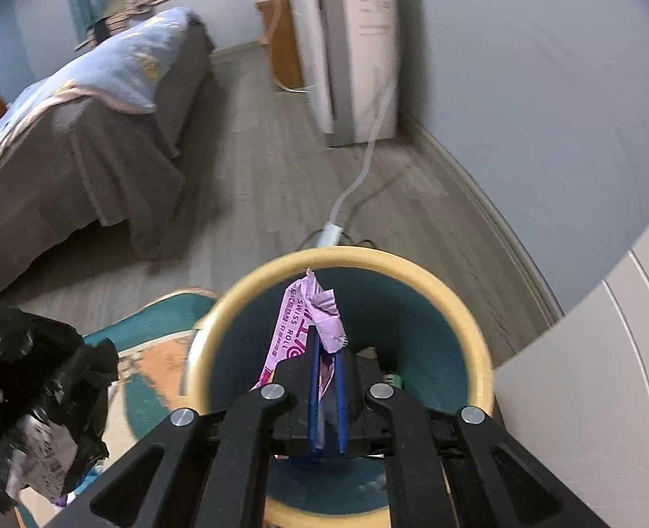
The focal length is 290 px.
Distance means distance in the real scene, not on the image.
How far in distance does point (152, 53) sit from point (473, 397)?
1149mm

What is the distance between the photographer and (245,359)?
0.287 meters

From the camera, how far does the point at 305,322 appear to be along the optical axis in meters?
0.130

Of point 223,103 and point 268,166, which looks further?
point 223,103

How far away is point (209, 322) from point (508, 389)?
433 mm

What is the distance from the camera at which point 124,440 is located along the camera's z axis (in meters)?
0.210

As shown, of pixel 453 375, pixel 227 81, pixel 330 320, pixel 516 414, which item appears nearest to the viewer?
pixel 330 320

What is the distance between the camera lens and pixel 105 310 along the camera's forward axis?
0.595 m

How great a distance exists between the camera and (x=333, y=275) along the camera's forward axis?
29.2cm

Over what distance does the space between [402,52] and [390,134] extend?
28.3 centimetres

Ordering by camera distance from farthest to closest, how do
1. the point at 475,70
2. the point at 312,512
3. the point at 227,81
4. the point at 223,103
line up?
the point at 227,81, the point at 223,103, the point at 475,70, the point at 312,512

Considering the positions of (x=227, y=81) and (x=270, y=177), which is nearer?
(x=270, y=177)

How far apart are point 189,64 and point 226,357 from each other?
1.468 metres

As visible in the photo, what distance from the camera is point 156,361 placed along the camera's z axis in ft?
0.848

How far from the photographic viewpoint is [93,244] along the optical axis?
0.750m

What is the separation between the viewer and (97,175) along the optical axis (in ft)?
1.562

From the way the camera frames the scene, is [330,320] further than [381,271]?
No

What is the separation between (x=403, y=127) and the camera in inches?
34.13

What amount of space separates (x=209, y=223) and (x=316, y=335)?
2.297 feet

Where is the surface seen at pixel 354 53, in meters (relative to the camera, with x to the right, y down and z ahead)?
(0.079, -0.565, 0.622)

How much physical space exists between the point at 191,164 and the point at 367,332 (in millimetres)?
893

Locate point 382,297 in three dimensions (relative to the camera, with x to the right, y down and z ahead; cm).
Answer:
(6.1, 3.5, 30.1)

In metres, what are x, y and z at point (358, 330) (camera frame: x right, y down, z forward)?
(0.044, 0.088, 0.370)
